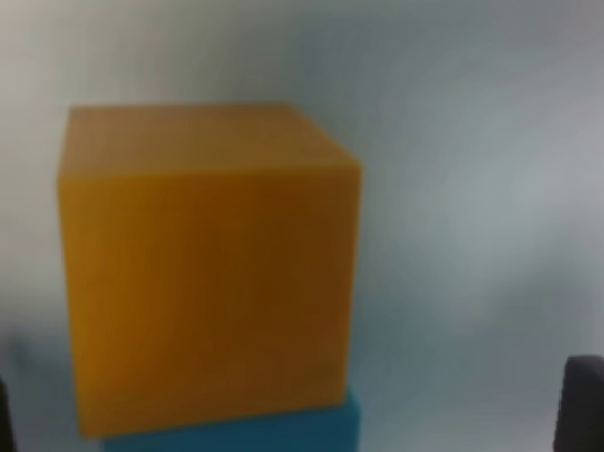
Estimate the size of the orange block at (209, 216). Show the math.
Actual span: about 5.4 cm
Edges: (208, 106), (213, 420)
Span in pixels = sqrt((213 - 208)^2 + (420 - 106)^2) = 314 px
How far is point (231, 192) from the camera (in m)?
0.09
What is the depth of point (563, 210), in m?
0.15
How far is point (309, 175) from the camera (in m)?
0.10
